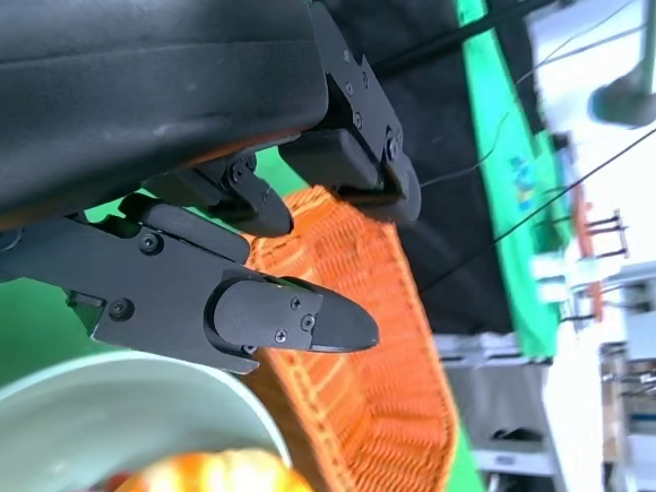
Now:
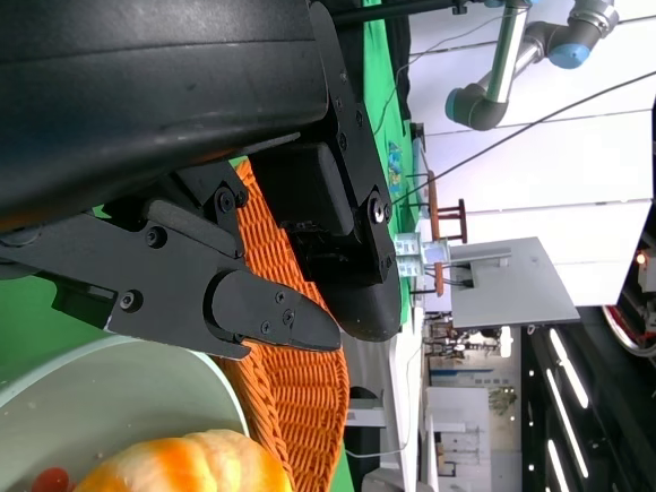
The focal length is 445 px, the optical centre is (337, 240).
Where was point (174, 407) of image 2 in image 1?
[216, 427]
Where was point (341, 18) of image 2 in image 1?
[436, 44]
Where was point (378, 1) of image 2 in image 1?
[478, 17]
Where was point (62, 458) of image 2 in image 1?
[132, 467]
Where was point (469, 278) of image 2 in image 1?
[645, 300]
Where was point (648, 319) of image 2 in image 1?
out of view
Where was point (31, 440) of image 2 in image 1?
[104, 448]
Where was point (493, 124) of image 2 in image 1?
[653, 117]
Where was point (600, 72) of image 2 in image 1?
out of view
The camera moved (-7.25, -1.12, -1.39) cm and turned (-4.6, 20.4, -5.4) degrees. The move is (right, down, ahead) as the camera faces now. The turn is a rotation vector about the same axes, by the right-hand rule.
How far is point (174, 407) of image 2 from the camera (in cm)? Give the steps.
Same point in image 1: (216, 427)
Lens distortion: small
Corrected for the turn = (216, 427) rotated by (4.6, -20.4, 5.4) degrees = (6, 395)
Shift in x = 6 - 174 = -168 px
Pixels from centre = 6 - 337 = -331 px
Depth = (focal length * move right - pixels from centre * move ahead) / shift = (445 * (-7.25) - (-331) * (-1.39)) / (-168) = (-3226.25 - 460.09) / (-168) = -3686.34 / (-168) = 21.9 cm
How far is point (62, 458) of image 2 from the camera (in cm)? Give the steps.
Same point in image 1: (132, 467)
Lens distortion: small
Corrected for the turn = (132, 467) rotated by (4.6, -20.4, 5.4) degrees = (-121, 448)
Shift in x = -121 - 62 = -183 px
Pixels from centre = -121 - 337 = -458 px
Depth = (focal length * move right - pixels from centre * move ahead) / shift = (445 * (-7.25) - (-458) * (-1.39)) / (-183) = (-3226.25 - 636.62) / (-183) = -3862.87 / (-183) = 21.1 cm
